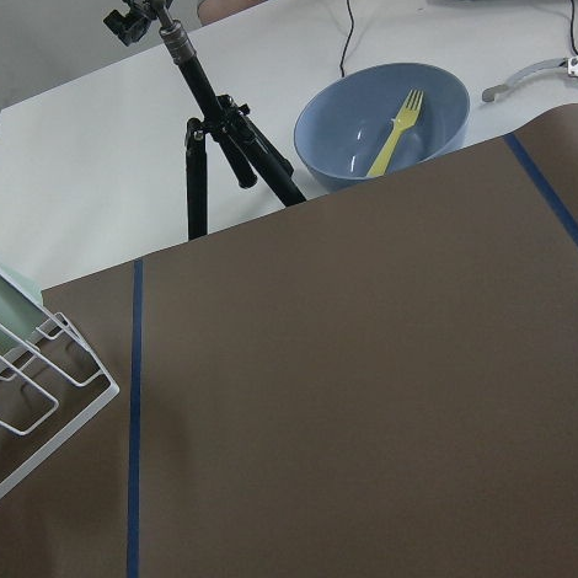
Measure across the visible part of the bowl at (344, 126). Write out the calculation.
Real span ≈ 19.3 cm
Edge pixels: (295, 148), (466, 91)
Span in the image = √((466 − 295)² + (148 − 91)²) = 180 px
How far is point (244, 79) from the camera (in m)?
0.946
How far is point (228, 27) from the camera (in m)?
1.070
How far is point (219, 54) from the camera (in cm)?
102.1
